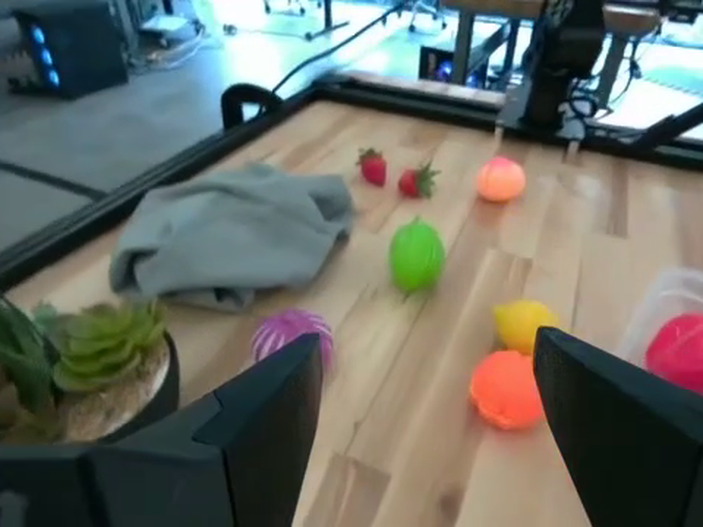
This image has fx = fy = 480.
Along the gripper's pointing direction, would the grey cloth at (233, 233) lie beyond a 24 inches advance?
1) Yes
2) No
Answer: 2
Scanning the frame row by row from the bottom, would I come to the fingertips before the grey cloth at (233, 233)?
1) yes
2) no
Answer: 1
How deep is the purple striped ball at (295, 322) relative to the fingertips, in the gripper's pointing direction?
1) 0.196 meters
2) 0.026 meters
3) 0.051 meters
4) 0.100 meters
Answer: 1
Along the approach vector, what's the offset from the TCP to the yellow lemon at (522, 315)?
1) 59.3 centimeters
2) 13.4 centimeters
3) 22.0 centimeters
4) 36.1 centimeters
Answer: 3
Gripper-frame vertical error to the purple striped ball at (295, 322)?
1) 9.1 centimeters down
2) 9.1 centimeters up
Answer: 1
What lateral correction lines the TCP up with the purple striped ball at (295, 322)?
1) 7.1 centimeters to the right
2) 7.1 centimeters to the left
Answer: 2
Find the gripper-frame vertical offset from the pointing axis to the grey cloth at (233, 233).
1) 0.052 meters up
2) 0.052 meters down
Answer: 2
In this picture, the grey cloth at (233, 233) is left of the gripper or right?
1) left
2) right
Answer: 1
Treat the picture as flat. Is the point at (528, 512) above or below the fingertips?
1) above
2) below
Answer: 2
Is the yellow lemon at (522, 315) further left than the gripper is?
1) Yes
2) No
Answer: 2
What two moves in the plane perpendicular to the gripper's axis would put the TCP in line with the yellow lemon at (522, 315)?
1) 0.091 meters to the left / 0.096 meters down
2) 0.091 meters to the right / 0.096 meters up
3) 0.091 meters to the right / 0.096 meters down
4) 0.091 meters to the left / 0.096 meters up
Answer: 3
